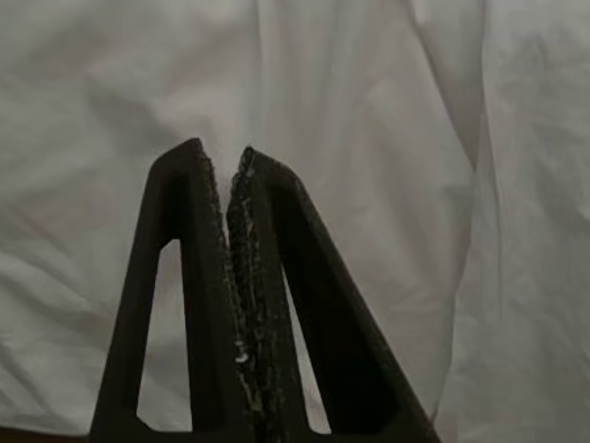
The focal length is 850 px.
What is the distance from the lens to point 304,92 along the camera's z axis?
467 millimetres

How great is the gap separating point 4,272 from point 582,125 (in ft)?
1.142

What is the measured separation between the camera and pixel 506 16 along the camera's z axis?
0.435 meters

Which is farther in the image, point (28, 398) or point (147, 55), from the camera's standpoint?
point (28, 398)

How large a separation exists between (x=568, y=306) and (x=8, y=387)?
358 millimetres

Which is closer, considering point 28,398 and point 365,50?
point 365,50

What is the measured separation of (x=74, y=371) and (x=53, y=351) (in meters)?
0.019

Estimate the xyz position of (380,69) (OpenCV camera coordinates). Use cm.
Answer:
(4.4, -8.2, 46.5)

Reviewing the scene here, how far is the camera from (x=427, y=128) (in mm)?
475

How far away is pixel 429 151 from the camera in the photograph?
480mm

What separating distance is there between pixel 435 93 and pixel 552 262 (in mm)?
110

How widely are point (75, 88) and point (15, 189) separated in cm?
7.8

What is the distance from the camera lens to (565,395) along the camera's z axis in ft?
1.698

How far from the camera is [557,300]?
0.491m

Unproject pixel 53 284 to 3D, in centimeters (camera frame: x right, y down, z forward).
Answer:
(-15.5, 4.0, 52.6)

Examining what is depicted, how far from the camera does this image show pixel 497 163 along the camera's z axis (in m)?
0.460

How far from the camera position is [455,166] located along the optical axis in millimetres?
480

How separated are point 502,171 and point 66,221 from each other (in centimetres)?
25.2

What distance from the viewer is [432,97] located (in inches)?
18.52

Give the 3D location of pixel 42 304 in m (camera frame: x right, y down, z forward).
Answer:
(-0.164, 0.054, 0.533)
